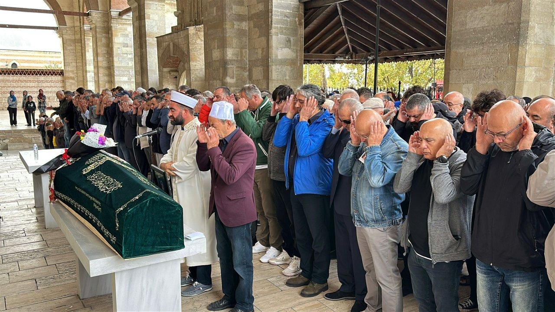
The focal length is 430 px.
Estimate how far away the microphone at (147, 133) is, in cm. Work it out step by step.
Opposite edges: (134, 137), (162, 129)
True span parallel to the image plane ≈ 33.0 cm
Span in pixels = √((162 − 134)² + (137 − 129)²) = 29 px
Distance from the camera = focal length × true span / span in pixels = 430 × 33.0 / 29 = 489.3 cm
